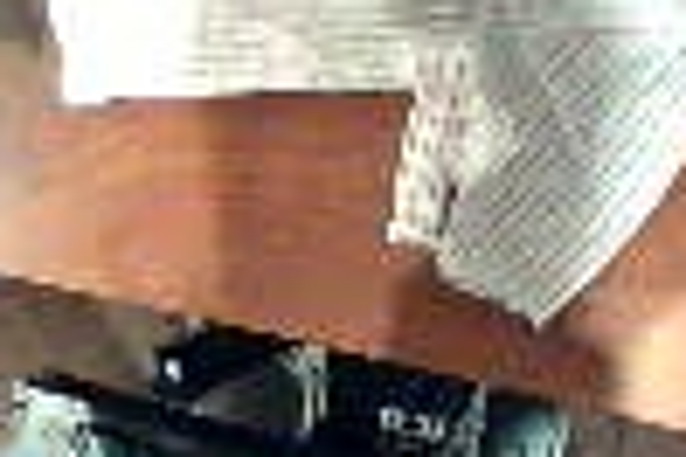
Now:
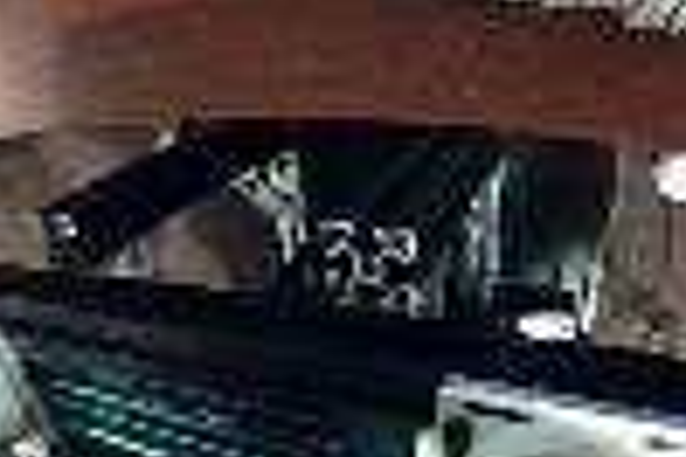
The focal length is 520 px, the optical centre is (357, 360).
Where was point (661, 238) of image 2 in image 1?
[613, 443]
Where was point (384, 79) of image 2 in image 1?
[466, 360]
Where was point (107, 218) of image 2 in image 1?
[200, 369]
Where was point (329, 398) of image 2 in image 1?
out of view
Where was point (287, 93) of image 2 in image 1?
[417, 356]
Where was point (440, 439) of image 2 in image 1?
out of view
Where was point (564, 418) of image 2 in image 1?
out of view
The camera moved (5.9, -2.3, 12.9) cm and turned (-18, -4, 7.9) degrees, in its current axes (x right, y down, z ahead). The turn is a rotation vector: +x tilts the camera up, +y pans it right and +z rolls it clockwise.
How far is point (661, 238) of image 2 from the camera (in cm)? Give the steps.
Same point in image 1: (613, 443)
Lens distortion: too large to triangulate
Depth ~ 78.5 cm
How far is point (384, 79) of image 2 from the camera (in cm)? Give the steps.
Same point in image 1: (466, 360)
Lens distortion: too large to triangulate
Depth ~ 10.8 cm
